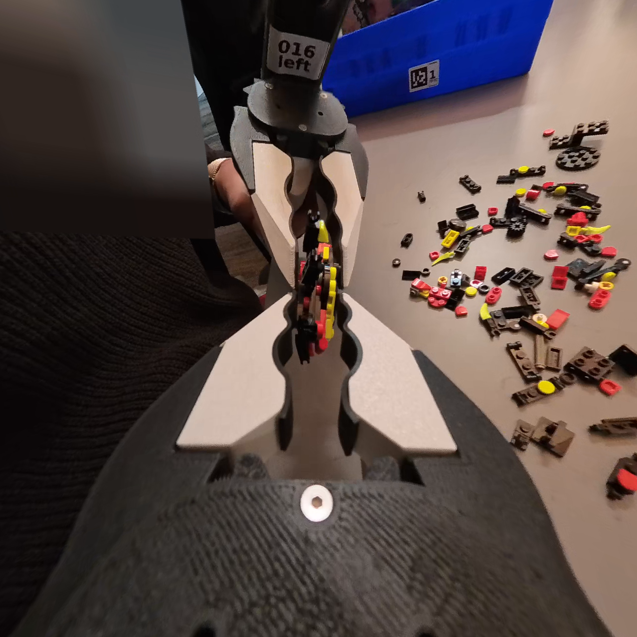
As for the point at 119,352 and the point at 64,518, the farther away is the point at 119,352.
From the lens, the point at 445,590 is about 4 centimetres away.
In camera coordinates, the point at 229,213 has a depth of 29 centimetres.
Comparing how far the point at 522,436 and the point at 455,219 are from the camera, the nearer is the point at 522,436.
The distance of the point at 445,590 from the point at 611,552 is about 17 centimetres.
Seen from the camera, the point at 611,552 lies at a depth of 13 centimetres.
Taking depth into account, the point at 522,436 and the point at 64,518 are 25 centimetres apart.
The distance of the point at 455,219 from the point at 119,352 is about 30 centimetres.
